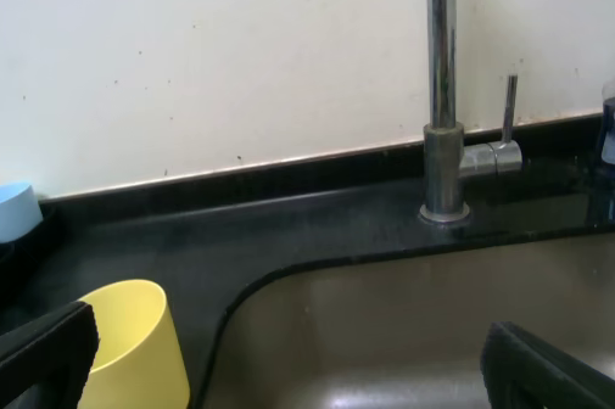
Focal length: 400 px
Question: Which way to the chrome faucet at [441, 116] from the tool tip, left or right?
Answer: right

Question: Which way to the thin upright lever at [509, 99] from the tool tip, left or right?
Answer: right

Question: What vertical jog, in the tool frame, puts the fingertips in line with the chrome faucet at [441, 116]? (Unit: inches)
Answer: 1.6 inches down

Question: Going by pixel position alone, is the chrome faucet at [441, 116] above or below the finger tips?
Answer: above

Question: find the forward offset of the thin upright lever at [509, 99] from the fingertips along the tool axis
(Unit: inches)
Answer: 12.0 inches

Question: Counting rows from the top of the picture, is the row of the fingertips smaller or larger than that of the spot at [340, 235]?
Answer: larger

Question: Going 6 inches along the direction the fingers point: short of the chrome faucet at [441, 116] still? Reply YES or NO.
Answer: YES

